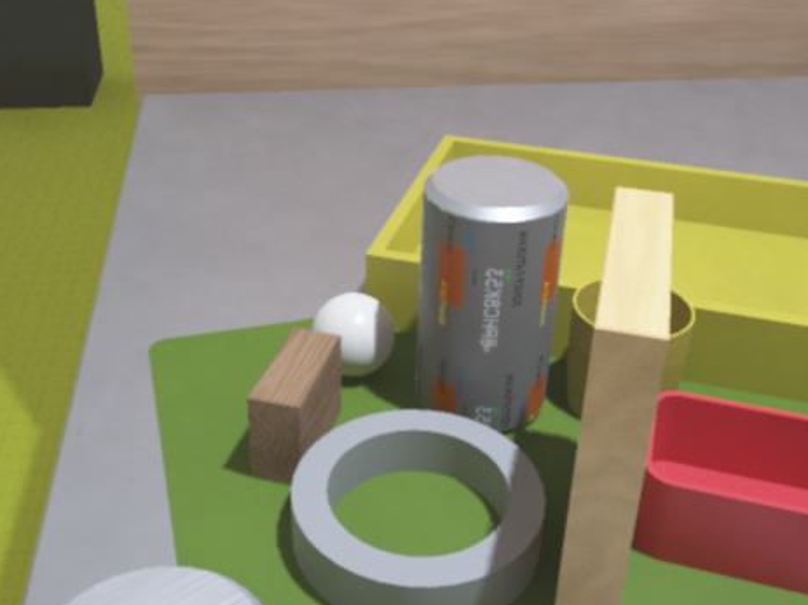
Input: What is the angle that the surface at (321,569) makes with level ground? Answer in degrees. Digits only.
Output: 90
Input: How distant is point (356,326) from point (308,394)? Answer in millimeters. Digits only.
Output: 70
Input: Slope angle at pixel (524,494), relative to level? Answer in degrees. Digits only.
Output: 0
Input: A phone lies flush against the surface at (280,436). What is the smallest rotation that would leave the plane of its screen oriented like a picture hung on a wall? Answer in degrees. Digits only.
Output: 0
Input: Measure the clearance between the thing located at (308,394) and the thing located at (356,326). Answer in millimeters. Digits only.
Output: 15
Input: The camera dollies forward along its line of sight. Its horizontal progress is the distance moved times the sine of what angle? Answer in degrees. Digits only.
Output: 58
